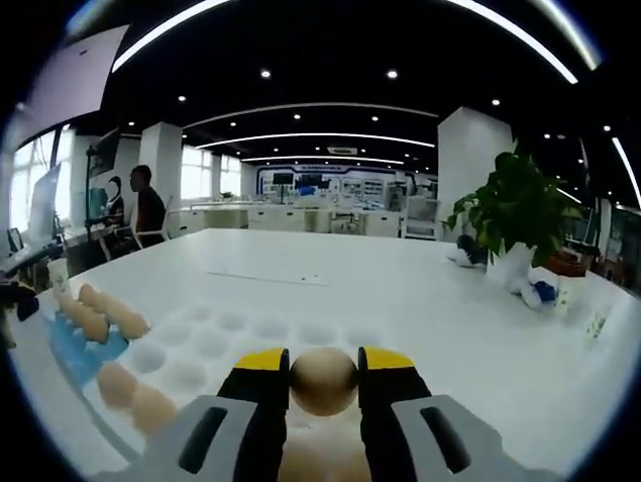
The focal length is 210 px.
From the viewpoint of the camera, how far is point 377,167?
5393mm

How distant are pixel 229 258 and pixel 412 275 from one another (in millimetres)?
508

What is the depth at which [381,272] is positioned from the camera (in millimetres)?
525

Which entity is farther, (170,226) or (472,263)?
(170,226)

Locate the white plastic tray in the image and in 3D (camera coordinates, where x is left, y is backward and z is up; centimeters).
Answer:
[239, 338], at (9.0, -20.8, -10.7)

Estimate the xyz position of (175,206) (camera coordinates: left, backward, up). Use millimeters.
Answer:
(3170, -3837, 781)

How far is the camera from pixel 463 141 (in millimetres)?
2470

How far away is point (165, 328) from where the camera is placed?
19.0 centimetres

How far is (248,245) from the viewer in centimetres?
75.8

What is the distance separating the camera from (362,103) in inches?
130.06

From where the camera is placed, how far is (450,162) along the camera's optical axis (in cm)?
296.8

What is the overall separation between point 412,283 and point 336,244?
412 mm

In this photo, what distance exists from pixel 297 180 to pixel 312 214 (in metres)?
2.817

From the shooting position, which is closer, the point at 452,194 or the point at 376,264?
the point at 376,264

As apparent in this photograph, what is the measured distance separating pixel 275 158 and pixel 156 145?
323.6 centimetres

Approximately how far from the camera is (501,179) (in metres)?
0.371

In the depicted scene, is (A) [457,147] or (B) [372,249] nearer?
(B) [372,249]

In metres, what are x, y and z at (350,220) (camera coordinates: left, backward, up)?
(-0.763, -5.339, 0.511)

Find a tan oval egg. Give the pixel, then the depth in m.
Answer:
(323, 381), 0.086 m
